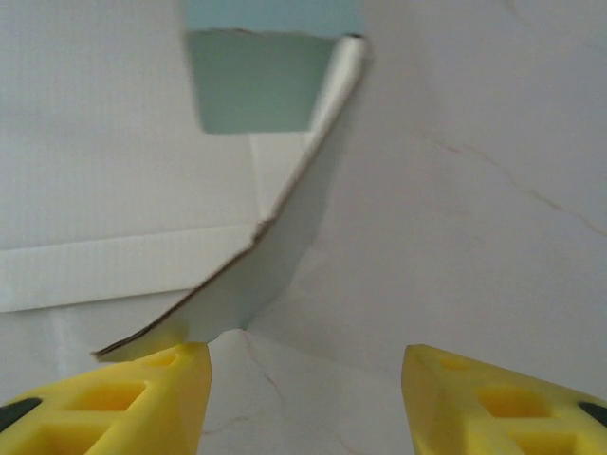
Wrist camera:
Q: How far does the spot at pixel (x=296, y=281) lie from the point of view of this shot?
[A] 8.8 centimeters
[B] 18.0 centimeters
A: B
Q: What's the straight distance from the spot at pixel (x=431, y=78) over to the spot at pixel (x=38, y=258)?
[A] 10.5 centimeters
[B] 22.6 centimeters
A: B
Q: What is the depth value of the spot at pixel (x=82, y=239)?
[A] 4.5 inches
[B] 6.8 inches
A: B
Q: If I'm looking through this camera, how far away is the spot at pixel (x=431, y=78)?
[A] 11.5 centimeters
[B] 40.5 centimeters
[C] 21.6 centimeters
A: C
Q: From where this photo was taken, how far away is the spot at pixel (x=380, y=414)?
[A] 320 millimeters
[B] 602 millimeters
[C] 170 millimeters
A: C
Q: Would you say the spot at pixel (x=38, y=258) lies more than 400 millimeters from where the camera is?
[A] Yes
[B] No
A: B
